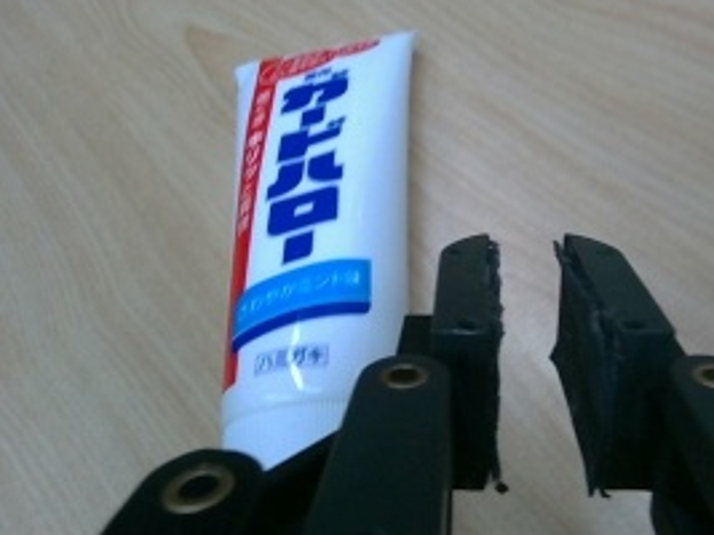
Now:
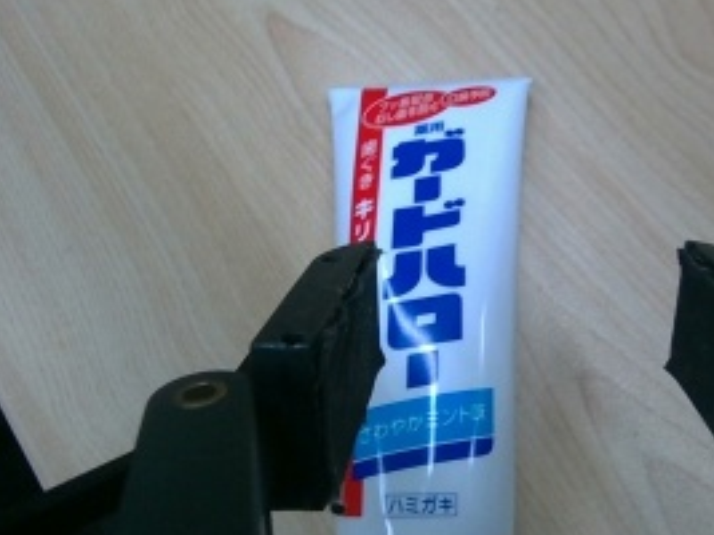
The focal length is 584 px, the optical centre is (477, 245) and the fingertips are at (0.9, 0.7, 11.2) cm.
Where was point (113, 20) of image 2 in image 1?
[53, 54]
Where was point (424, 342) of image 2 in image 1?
[301, 226]
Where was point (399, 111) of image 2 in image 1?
[292, 67]
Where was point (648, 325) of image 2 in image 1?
[545, 222]
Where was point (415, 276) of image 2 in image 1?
[297, 180]
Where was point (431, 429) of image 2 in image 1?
[303, 293]
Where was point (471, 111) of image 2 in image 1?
[356, 57]
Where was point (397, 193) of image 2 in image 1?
[285, 124]
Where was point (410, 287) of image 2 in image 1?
[291, 188]
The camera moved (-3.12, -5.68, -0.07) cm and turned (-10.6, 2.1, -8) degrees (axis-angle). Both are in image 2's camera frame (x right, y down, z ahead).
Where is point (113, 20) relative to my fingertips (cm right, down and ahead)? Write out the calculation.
Same point in image 1: (53, 54)
Lens distortion: small
With the camera's turn undone = (53, 54) rotated by (10.6, -2.1, 8) degrees = (19, -151)
Shift in y = -151 - 20 = -171 px
Pixels from centre = -151 - 245 = -396 px
Depth = (focal length * move down - pixels from centre * move ahead) / shift = (584 * (-5.68) - (-396) * (-0.07)) / (-171) = (-3317.12 - 27.72) / (-171) = -3344.84 / (-171) = 19.6 cm
Right of the camera ≈ -12.4 cm
Down from the camera ≈ -7.7 cm
Offset = (right, down, depth) - fingertips = (-12.4, -7.7, 19.6) - (0.9, 0.7, 11.2) = (-13.3, -8.4, 8.4) cm
Would the fingertips close on that exact spot? no
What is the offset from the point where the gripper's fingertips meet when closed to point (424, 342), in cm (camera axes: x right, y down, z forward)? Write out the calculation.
Same point in image 1: (301, 226)
Lens distortion: small
With the camera's turn undone = (301, 226) rotated by (10.6, -2.1, 8) degrees = (284, 88)
Shift in y = 88 - 342 = -254 px
Pixels from centre = 88 - 245 = -157 px
Depth = (focal length * move down - pixels from centre * move ahead) / shift = (584 * (-5.68) - (-157) * (-0.07)) / (-254) = (-3317.12 - 10.99) / (-254) = -3328.11 / (-254) = 13.1 cm
Right of the camera = (x - centre x) * depth / focal length = (424 - 477) * 13.1 / 584 = -1.2 cm
Down from the camera = (y - centre y) * depth / focal length = (342 - 245) * 13.1 / 584 = 2.2 cm
Offset = (right, down, depth) - fingertips = (-1.2, 2.2, 13.1) - (0.9, 0.7, 11.2) = (-2.1, 1.5, 1.9) cm
Would the fingertips close on that exact spot? no
